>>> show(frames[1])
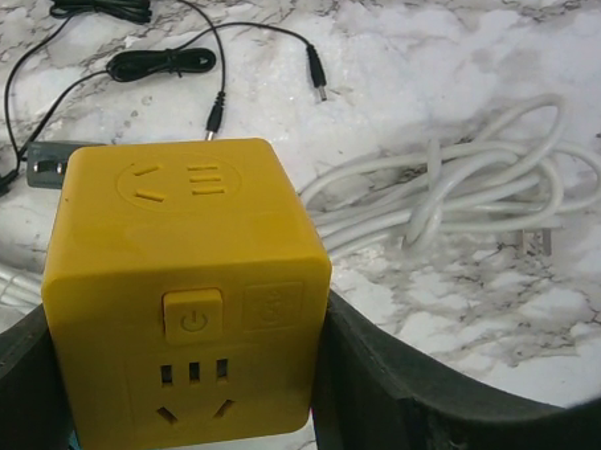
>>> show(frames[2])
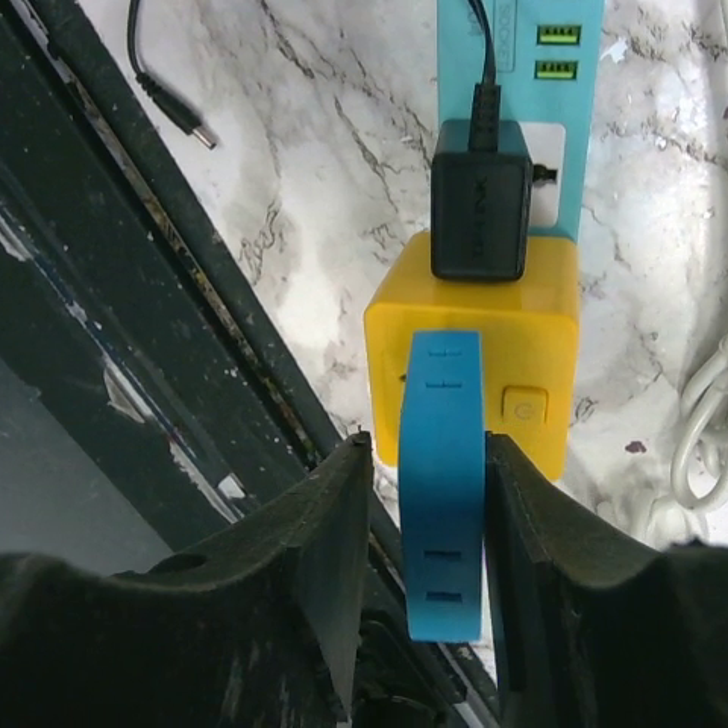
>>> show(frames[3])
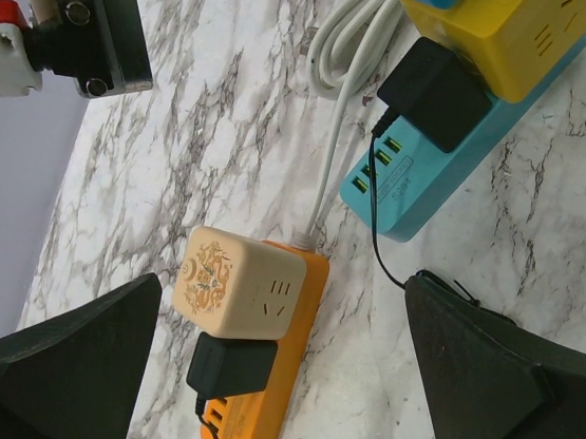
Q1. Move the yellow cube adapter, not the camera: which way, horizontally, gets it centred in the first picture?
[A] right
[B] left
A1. [A] right

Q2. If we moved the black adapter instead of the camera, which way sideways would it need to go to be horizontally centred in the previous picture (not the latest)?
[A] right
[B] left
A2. [B] left

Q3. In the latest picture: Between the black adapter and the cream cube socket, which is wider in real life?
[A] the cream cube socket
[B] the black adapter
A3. [A] the cream cube socket

